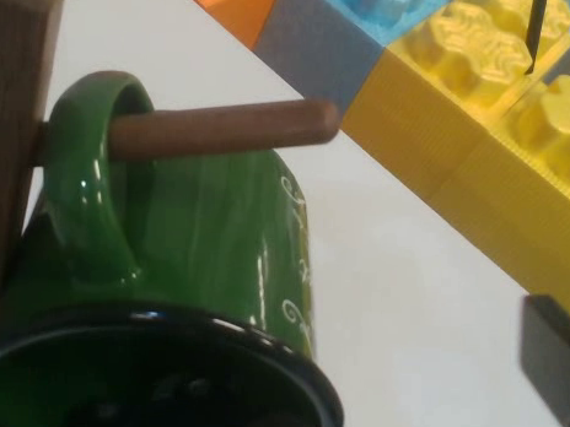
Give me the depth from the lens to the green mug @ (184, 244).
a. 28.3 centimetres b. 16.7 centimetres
b. 16.7 centimetres
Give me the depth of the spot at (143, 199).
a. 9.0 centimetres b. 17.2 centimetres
b. 17.2 centimetres
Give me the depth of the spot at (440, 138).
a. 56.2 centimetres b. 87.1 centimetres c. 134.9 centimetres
b. 87.1 centimetres
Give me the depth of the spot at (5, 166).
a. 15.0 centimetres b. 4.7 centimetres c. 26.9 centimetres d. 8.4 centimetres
a. 15.0 centimetres
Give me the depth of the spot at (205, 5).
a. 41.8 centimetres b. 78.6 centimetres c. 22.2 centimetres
b. 78.6 centimetres
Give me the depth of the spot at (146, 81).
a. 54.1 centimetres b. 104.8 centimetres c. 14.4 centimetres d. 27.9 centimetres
a. 54.1 centimetres
